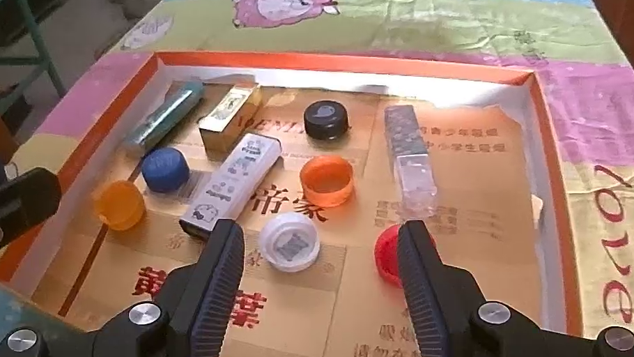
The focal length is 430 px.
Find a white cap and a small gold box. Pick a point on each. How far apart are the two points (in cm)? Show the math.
White cap: pixel (287, 240), depth ≈ 21.3 cm
Small gold box: pixel (233, 115), depth ≈ 28.6 cm
Difference across the image ≈ 7.7 cm
Depth difference = 28.6 − 21.3 = 7.3 cm
Total distance = √(difference across the image² + depth difference²) = √(7.7² + 7.3²) = 10.6 cm
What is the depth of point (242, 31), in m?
0.424
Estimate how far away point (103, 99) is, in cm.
35.1
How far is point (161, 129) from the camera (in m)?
0.292
